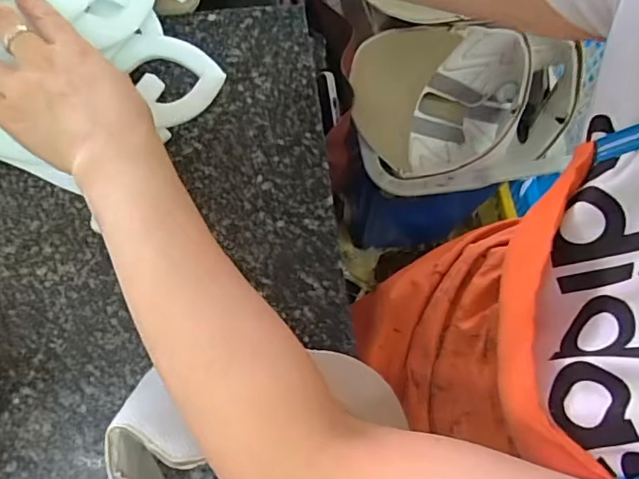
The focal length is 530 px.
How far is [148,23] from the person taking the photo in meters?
0.431

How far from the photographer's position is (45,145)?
0.326 meters

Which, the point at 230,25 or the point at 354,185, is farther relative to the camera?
the point at 354,185

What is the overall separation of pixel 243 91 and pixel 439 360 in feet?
0.956

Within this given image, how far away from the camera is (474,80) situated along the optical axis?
2.034 ft

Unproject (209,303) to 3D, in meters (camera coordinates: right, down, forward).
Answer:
(-0.053, 0.031, 0.256)

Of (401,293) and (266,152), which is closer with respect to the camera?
(266,152)

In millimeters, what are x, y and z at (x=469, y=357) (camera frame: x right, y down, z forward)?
(125, 99, 445)

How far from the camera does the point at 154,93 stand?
0.426 meters

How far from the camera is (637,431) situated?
0.220 metres

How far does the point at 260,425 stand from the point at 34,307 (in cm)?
25.9

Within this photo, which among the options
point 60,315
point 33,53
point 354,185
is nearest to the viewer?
point 33,53

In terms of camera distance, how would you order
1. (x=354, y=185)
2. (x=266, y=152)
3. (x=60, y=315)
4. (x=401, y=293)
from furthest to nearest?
1. (x=354, y=185)
2. (x=401, y=293)
3. (x=266, y=152)
4. (x=60, y=315)

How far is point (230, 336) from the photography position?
0.813 feet

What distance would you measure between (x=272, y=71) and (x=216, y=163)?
0.324ft

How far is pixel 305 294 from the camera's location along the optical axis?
411 mm

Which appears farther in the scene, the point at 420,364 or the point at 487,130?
the point at 487,130

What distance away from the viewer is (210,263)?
277 millimetres

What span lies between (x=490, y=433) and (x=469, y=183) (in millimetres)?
294

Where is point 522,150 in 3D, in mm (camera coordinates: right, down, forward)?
(254, -112, 669)

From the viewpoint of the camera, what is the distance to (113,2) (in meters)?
0.415

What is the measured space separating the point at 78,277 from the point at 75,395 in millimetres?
87

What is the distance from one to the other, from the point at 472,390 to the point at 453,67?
0.361 metres
